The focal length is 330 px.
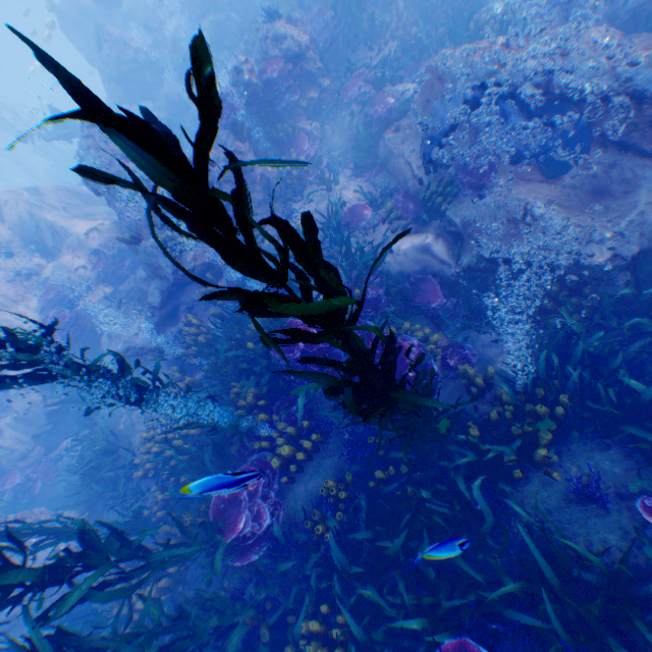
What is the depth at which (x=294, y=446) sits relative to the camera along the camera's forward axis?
6.41 meters

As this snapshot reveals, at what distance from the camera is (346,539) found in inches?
207

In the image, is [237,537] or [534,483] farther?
[237,537]

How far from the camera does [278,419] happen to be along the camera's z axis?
22.1 feet

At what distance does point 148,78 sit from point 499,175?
20.1 m

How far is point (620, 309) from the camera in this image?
5711 mm

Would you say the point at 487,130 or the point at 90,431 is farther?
the point at 90,431

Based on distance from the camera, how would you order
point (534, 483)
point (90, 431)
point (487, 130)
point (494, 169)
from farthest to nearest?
point (90, 431), point (494, 169), point (487, 130), point (534, 483)

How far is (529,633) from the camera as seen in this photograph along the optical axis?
11.9ft

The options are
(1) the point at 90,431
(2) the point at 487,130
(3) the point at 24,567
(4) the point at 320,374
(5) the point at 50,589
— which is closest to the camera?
(4) the point at 320,374

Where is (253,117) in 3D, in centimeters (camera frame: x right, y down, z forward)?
(-214, -611, 956)

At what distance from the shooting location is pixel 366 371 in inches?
103

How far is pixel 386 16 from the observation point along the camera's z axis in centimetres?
1078

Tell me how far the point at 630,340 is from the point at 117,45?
80.1 feet

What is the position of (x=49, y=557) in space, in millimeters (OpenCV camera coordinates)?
(-2890, 2422, 3406)

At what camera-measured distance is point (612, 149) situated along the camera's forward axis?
233 inches

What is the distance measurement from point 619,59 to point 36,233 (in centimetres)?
1820

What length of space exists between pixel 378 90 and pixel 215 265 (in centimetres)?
741

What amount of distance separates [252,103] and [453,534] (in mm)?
11295

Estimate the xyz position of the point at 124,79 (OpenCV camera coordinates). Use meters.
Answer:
(-10.86, -13.28, 17.59)

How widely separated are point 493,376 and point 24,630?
12.9m

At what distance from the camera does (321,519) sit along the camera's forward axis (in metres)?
5.80
